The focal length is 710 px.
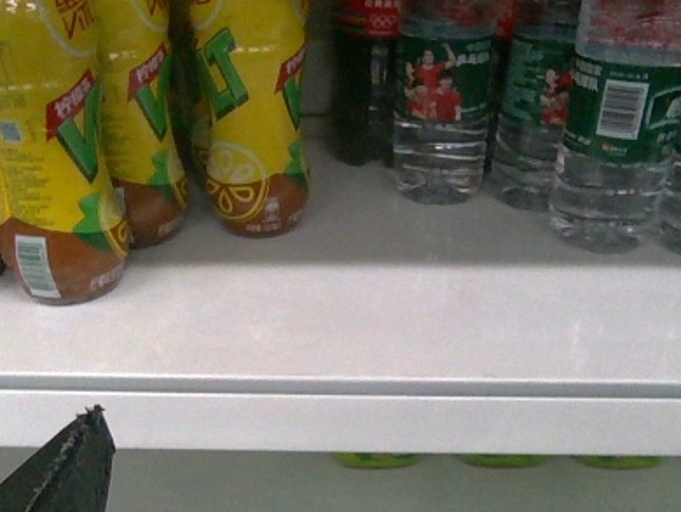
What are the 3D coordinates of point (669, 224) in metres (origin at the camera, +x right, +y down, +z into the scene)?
(0.205, -0.019, 0.441)

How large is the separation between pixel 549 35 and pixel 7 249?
34.0 cm

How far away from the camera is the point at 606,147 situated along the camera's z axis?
41.1 centimetres

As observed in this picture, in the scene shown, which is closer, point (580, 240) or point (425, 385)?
point (425, 385)

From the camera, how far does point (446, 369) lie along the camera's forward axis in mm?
343

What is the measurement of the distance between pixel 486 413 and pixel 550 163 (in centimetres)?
21.2

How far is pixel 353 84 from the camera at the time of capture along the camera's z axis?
534 millimetres

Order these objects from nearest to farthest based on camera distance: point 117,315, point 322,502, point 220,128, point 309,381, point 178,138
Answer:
1. point 309,381
2. point 117,315
3. point 220,128
4. point 178,138
5. point 322,502

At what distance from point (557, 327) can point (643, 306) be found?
0.058 metres

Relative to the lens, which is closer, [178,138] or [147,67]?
[147,67]

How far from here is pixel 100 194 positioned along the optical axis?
0.371 meters

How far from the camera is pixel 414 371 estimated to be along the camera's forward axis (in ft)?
1.120

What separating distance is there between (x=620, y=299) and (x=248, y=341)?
21.0cm

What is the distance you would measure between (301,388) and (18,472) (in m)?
0.259

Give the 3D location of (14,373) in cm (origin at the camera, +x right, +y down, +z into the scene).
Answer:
(-15.7, 5.7, 33.4)

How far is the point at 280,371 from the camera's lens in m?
0.340

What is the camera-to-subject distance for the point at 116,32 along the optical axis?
37.4 centimetres

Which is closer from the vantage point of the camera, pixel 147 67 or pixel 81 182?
pixel 81 182

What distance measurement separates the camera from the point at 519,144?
1.584 feet

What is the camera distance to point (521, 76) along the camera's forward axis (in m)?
0.465

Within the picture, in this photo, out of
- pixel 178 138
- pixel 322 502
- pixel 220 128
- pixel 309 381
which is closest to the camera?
pixel 309 381

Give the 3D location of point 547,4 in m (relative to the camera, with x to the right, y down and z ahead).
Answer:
(0.126, -0.153, 0.436)

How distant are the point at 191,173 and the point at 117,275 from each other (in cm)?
12.2
